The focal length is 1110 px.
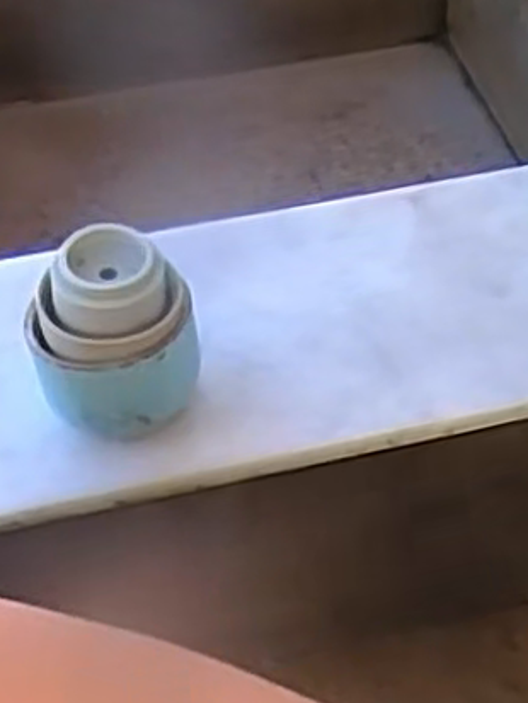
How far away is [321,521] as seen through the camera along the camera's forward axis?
558mm

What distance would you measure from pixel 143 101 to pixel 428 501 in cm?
61.0

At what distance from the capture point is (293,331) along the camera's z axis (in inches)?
19.18

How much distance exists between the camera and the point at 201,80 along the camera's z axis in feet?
3.427

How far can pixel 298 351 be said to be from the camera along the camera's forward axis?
48.0 cm

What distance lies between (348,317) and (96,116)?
2.027 ft

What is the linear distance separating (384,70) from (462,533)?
61.7 centimetres

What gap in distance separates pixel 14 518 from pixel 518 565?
29.5 centimetres

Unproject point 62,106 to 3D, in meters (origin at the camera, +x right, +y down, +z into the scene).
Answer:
(-0.189, -0.231, 1.044)

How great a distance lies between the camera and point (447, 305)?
1.606 ft

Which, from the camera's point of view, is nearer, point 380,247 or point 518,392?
point 518,392

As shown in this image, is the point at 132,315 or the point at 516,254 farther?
the point at 516,254

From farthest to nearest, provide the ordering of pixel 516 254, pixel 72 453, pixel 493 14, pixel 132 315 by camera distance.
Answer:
pixel 493 14 → pixel 516 254 → pixel 72 453 → pixel 132 315

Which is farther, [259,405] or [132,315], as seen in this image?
[259,405]

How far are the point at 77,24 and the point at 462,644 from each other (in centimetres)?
65.7

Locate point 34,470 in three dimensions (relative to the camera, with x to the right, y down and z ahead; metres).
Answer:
(-0.089, 0.046, 0.452)

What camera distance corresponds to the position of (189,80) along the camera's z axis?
1049mm

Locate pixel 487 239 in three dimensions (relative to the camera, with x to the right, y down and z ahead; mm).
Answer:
(106, -53, 516)

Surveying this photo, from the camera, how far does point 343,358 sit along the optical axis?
1.569 feet

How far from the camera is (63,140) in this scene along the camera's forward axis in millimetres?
1029

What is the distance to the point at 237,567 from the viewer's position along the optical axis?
0.574 metres

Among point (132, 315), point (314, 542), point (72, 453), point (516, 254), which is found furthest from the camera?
point (314, 542)

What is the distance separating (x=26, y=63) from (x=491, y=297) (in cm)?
67.6
